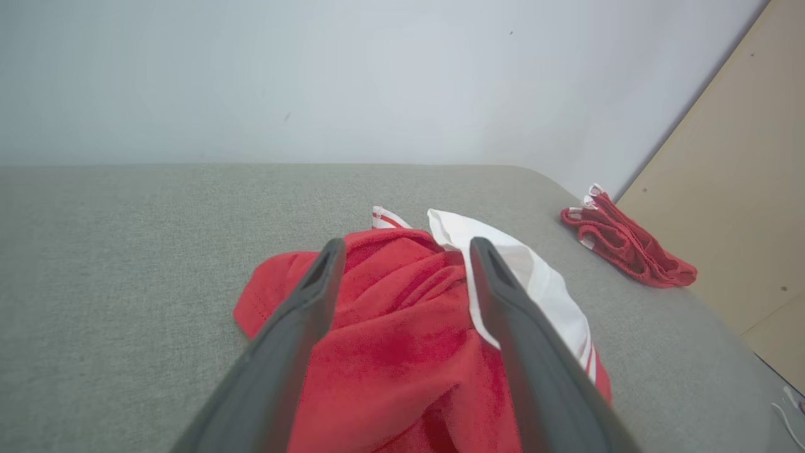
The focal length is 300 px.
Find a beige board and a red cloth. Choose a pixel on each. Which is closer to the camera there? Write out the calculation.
Beige board: pixel (714, 197), depth ≈ 89.7 cm
Red cloth: pixel (627, 246), depth ≈ 35.7 cm
Comparison: 35.7 < 89.7
Answer: red cloth
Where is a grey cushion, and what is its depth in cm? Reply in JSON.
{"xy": [135, 243], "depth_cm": 21.1}
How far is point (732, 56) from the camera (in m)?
0.815
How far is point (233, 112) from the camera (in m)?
0.439
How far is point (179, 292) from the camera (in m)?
0.193
